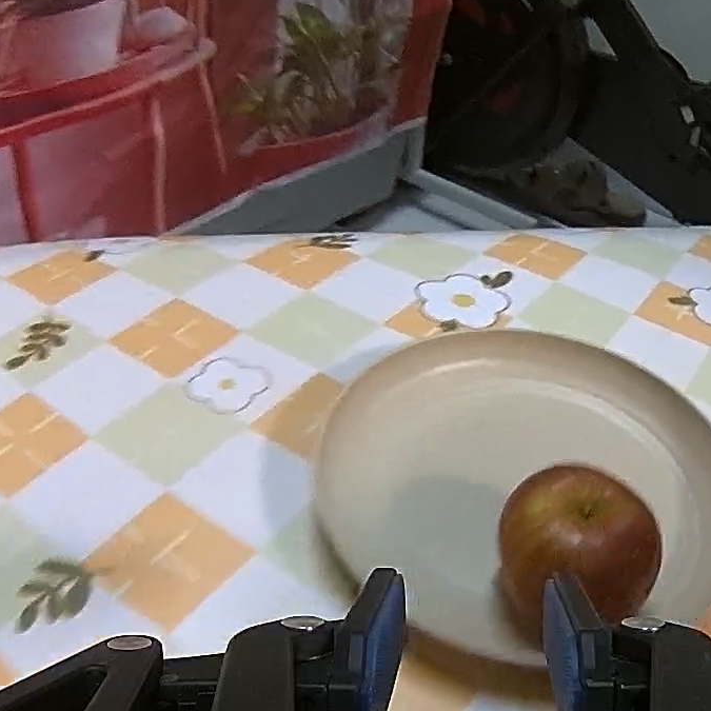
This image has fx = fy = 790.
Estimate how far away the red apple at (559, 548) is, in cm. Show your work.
Actual size: about 6.0 cm
Edge pixels: (501, 560), (659, 529)
Apparent size = sqrt((659 - 501)^2 + (560 - 529)^2) = 161 px
Depth = focal length * actual size / apparent size = 790 * 6.0 / 161 = 29.4 cm
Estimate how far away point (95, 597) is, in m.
0.291
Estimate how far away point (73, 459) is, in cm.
34.2
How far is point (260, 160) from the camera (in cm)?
108.0
